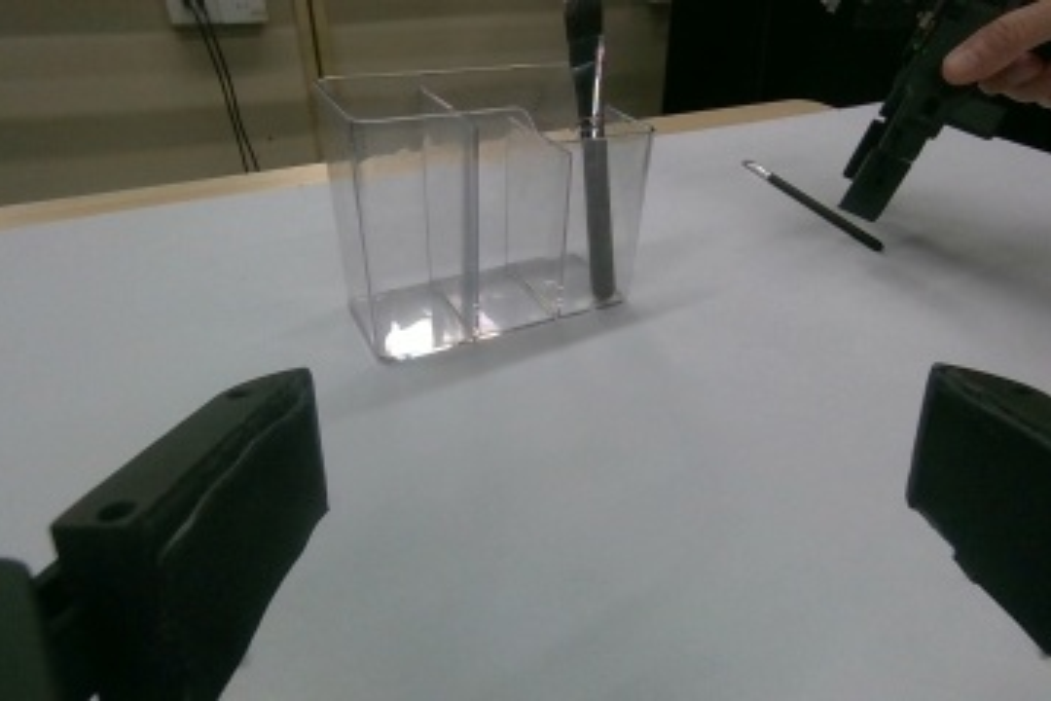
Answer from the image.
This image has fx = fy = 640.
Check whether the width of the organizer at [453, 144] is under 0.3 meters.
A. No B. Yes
B. Yes
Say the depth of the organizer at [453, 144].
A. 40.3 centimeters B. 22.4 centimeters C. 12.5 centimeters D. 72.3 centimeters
B. 22.4 centimeters
